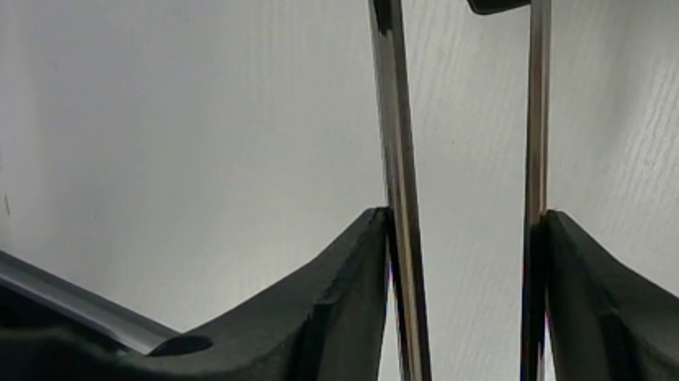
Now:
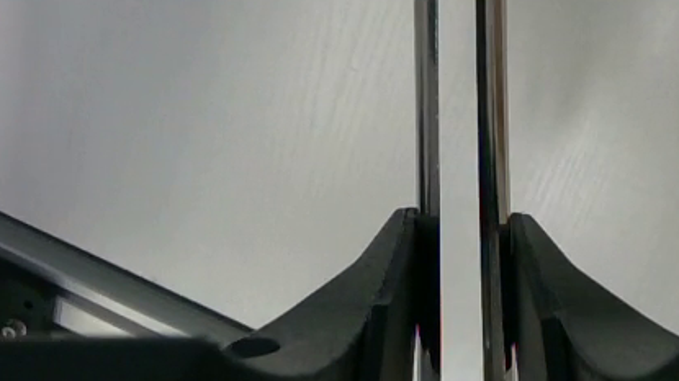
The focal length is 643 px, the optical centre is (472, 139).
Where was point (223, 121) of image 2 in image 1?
[225, 191]
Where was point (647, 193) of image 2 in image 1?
out of view
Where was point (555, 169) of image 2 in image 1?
hidden
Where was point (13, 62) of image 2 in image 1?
[32, 139]
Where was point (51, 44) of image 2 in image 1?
[59, 121]
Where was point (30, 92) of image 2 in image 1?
[52, 166]
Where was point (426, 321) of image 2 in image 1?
on the gripper
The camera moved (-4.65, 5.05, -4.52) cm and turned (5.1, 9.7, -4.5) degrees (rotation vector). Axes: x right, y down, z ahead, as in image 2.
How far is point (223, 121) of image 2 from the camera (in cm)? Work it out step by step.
Match in image 1: (225, 191)
Lens distortion: small
Without the rotation = (225, 191) rotated by (-5.1, -9.7, 4.5) degrees = (80, 230)
Shift in x = 80 - 223 = -143 px
Pixels from centre = 80 - 472 = -392 px
Depth = (focal length * move right - pixels from centre * move ahead) / shift = (643 * (-4.65) - (-392) * (-4.52)) / (-143) = (-2989.95 - 1771.84) / (-143) = -4761.79 / (-143) = 33.3 cm
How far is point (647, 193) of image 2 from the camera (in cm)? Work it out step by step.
Match in image 1: out of view, so can't triangulate
Estimated depth: about 30.1 cm
